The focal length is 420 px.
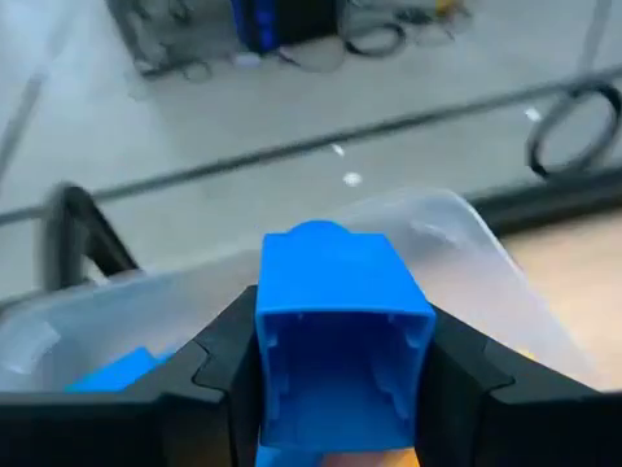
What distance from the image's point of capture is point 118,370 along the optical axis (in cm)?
16.3

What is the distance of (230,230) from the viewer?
1.414m

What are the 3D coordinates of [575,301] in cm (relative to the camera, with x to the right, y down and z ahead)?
(12.4, 3.2, 20.4)

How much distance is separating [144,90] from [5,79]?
1.011 meters

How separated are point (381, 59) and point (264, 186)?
3.010 ft

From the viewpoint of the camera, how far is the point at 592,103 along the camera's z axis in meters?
1.553

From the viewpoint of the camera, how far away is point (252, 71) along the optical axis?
2.060 metres

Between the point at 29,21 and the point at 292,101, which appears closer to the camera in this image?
the point at 292,101

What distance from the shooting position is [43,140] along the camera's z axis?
1905 mm

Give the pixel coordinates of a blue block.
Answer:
[344, 330]

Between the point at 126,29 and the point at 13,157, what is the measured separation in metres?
0.947

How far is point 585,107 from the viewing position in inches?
60.75

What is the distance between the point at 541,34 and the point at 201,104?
1.576m

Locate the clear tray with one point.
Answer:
(461,247)

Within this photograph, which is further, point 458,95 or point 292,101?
point 292,101

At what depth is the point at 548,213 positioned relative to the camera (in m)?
0.223

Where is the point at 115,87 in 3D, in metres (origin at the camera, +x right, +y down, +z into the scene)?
(-1.029, -0.768, 2.143)

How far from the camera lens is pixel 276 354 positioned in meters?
0.082

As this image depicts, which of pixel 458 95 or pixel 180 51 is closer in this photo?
pixel 458 95
